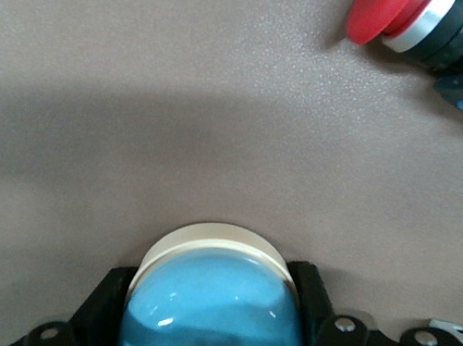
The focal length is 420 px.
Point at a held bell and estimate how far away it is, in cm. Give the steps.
Pixel: (210, 304)
Edges: (125, 306), (299, 306)
Span in pixels = 299 - 125 = 174 px
Real span: about 5.4 cm
Distance from the camera = focal length * real span / span in pixels = 420 * 5.4 / 174 = 13.0 cm
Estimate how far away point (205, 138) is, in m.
0.147
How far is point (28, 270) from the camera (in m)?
0.149
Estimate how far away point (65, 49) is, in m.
0.143
